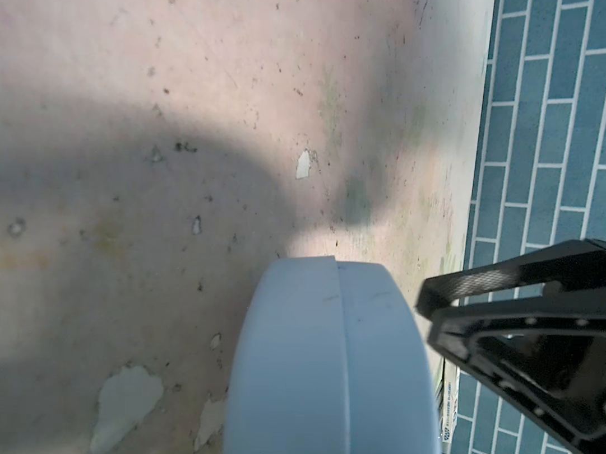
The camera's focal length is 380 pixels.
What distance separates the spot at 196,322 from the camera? Somewhere near 10.7 centimeters.
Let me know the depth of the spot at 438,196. It's 35.9 centimeters away.
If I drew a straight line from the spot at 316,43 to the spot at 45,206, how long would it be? roughly 10.8 centimeters
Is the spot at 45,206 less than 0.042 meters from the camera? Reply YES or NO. NO.
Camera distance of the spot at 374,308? Estimated at 8.6 centimeters.
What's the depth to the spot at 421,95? Roughly 27.1 centimeters from the viewpoint.
